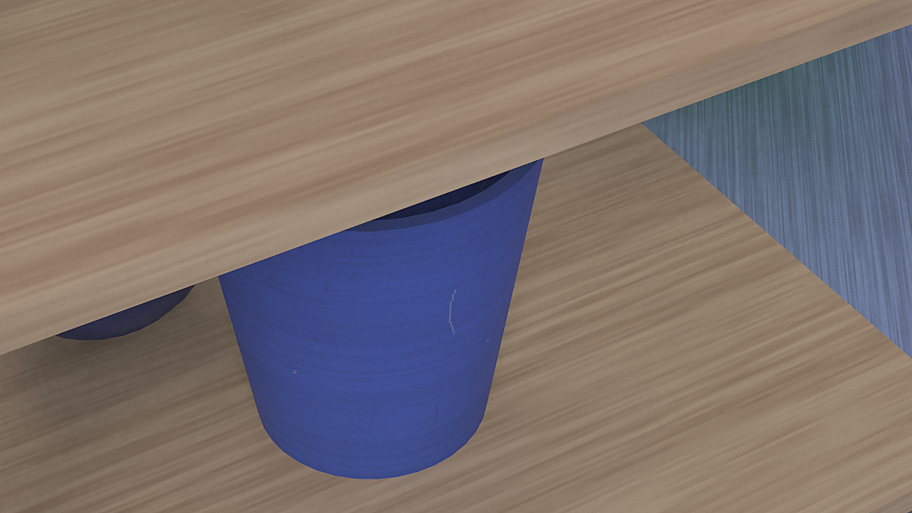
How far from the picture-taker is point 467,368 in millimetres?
364

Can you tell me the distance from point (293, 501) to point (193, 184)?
0.14 m

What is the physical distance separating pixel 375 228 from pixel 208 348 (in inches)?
3.90

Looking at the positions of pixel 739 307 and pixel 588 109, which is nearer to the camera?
pixel 588 109

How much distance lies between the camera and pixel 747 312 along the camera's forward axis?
0.42 meters

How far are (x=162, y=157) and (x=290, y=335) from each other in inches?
4.16

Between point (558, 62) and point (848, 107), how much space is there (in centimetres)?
24.7

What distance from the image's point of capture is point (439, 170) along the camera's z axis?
249mm

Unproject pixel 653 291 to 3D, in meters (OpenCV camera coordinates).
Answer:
(0.046, 0.008, 0.425)

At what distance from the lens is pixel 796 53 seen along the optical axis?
27.6 cm

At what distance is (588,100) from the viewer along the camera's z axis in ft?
0.85

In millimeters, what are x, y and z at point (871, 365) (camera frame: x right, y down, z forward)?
(93, 24, 406)

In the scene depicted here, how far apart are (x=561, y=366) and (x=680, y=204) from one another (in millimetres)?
67

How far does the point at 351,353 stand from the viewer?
0.35 metres

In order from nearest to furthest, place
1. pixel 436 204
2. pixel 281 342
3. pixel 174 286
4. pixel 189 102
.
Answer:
pixel 174 286
pixel 189 102
pixel 281 342
pixel 436 204

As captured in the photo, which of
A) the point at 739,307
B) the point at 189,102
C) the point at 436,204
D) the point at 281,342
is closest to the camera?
the point at 189,102

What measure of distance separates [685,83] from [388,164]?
0.160ft

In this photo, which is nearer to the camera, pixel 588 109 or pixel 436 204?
pixel 588 109

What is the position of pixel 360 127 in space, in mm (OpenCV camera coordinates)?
(-13, -18, 253)

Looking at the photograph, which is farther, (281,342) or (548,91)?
(281,342)

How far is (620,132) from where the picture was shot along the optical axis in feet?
1.55

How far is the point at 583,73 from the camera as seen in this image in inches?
10.37

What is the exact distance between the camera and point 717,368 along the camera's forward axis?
0.41 meters
